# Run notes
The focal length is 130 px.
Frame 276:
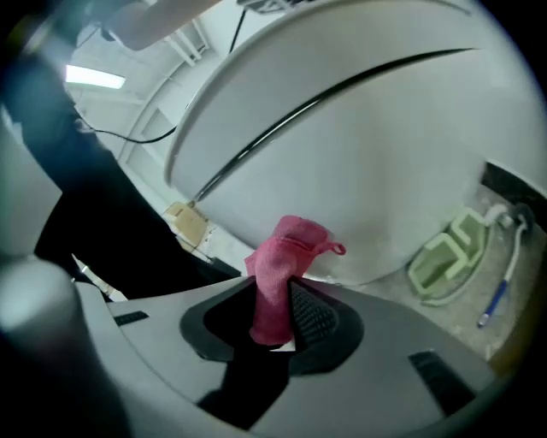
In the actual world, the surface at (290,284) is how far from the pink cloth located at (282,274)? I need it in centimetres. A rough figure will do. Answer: roughly 1 cm
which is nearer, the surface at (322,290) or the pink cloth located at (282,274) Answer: the surface at (322,290)
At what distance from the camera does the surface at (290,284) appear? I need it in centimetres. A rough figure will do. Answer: roughly 9 cm
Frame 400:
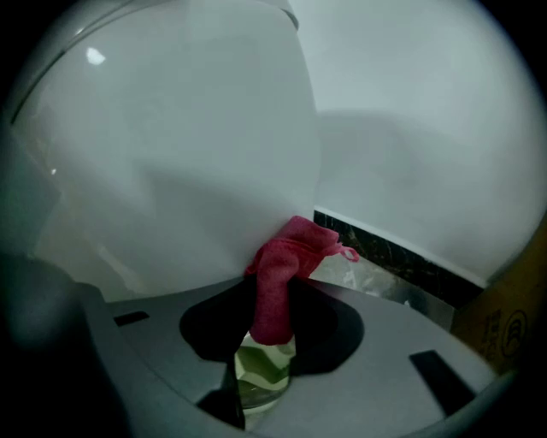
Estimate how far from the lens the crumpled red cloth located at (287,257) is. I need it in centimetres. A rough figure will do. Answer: roughly 10 cm
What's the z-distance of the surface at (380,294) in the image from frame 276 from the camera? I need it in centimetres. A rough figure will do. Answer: roughly 25 cm
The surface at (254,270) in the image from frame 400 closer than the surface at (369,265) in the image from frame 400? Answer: yes
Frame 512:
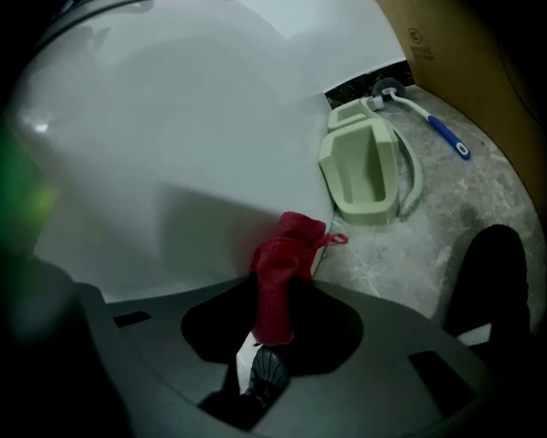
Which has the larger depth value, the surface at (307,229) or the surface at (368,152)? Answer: the surface at (368,152)
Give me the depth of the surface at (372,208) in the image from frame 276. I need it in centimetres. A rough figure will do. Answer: roughly 14 cm
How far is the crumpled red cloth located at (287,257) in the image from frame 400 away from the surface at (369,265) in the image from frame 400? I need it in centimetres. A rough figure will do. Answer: roughly 31 cm
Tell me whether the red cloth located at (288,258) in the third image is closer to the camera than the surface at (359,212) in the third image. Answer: yes
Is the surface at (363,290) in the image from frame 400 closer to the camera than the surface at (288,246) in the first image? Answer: no
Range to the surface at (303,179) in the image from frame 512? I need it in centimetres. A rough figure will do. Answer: roughly 15 cm
